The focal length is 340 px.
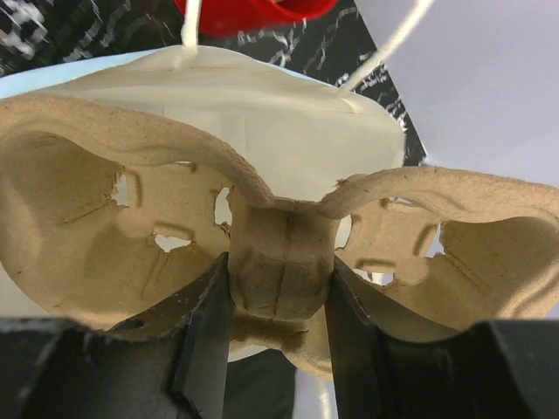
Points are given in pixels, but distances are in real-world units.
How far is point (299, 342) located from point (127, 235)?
96 millimetres

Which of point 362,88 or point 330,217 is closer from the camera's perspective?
point 330,217

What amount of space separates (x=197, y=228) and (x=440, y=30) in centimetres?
43.3

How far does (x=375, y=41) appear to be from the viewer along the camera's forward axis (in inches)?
20.53

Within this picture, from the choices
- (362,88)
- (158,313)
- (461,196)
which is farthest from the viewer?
(362,88)

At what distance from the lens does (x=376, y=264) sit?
171 millimetres

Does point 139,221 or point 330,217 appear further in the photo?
point 139,221

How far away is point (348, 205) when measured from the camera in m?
0.11

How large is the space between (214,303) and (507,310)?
0.373 ft

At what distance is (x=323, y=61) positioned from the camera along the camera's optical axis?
480mm

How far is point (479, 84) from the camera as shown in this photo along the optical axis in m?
0.47

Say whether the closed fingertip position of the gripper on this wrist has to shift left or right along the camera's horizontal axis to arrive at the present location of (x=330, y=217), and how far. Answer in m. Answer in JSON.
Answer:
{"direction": "right", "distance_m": 0.017}

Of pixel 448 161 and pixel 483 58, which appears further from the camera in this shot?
pixel 448 161

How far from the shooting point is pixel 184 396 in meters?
0.07

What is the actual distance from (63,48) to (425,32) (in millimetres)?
425

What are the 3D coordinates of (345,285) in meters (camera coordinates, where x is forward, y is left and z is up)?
(0.102, -0.019, -0.021)

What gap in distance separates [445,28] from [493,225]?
15.34 inches

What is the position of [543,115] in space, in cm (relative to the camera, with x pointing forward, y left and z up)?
(44.1, -34.0, 12.7)

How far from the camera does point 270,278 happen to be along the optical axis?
0.12 meters

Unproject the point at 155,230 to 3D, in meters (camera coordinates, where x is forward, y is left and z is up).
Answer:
(0.167, 0.062, -0.009)

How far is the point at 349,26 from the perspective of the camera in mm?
488

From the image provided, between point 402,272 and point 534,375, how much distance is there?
14.7cm

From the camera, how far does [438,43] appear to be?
450 millimetres

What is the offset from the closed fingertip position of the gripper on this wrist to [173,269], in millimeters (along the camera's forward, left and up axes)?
(14, 51, -7)

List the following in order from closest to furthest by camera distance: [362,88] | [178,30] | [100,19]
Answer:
1. [100,19]
2. [178,30]
3. [362,88]

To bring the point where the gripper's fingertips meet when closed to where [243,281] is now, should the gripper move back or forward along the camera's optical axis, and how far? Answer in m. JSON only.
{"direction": "back", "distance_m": 0.026}

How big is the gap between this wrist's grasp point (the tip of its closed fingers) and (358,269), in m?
0.05
